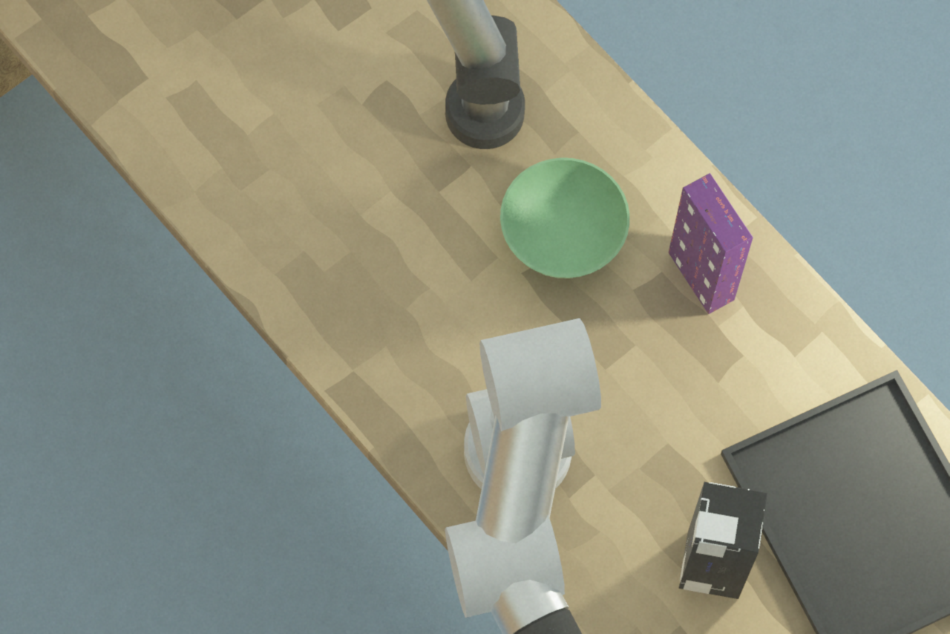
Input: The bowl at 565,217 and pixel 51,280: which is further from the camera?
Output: Pixel 51,280
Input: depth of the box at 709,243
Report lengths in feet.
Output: Around 9.4 ft
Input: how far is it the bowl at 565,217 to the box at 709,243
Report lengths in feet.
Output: Around 0.8 ft
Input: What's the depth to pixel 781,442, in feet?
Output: Around 9.7 ft
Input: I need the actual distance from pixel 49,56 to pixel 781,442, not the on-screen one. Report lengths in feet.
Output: Around 3.2 ft
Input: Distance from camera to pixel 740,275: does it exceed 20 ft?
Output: No
